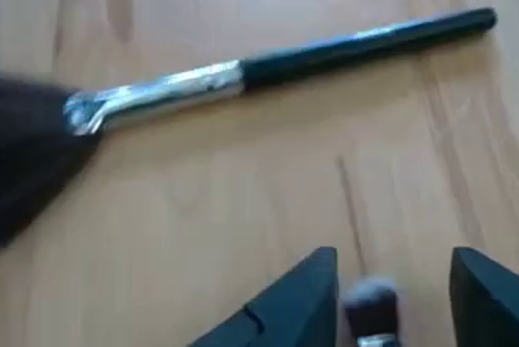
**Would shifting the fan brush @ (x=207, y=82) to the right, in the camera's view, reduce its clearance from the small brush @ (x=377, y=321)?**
yes

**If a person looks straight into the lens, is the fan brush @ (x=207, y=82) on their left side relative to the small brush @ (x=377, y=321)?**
no

